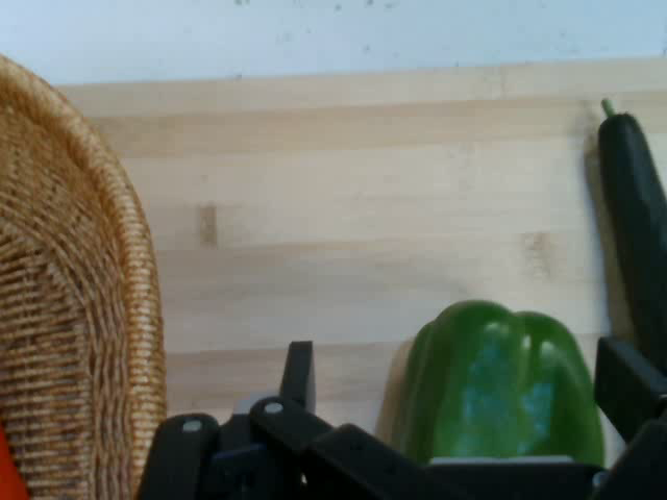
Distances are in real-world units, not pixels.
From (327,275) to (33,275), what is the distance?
0.420 ft

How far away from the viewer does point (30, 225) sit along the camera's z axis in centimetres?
28.0

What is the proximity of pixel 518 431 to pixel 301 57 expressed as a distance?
22.8 cm

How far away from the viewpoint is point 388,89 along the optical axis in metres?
0.326

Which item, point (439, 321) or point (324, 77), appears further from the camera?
point (324, 77)

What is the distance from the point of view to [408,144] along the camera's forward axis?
1.026 ft

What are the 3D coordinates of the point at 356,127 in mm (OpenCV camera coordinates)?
(11, -61, 317)

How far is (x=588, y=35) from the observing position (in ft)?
1.150

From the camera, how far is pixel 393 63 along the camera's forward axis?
0.340 metres

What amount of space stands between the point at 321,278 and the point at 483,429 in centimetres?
11.0

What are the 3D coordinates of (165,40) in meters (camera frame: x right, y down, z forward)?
(-0.093, -0.115, 0.348)

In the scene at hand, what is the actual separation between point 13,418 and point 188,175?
0.130 m

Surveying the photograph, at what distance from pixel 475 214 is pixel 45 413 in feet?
0.671

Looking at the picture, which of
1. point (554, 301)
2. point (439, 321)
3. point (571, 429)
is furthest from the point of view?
point (554, 301)

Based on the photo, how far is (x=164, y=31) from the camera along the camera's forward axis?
0.350m

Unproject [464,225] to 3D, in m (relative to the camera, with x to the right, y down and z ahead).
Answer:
(0.061, -0.011, 0.295)

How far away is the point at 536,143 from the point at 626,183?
48 mm

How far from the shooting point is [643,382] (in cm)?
14.1

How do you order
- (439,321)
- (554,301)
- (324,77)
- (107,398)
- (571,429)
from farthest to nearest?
(324,77) → (554,301) → (107,398) → (439,321) → (571,429)

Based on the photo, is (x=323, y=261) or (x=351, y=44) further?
(x=351, y=44)

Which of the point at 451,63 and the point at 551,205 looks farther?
the point at 451,63

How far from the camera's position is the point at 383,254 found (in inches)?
11.43

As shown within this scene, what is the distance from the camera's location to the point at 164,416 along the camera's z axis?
190 millimetres
